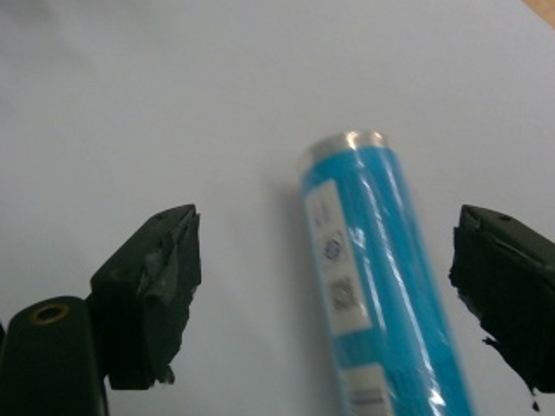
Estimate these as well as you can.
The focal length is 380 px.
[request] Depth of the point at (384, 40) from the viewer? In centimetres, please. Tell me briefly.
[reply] 32.1 cm, roughly.
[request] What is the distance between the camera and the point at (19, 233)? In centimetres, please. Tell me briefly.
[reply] Looks like 21.8 cm.
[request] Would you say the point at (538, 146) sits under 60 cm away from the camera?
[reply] yes
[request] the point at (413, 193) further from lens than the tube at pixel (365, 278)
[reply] yes
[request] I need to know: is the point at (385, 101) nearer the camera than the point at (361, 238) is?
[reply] no
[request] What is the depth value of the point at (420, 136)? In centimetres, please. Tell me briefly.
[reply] It's 28.8 cm away.
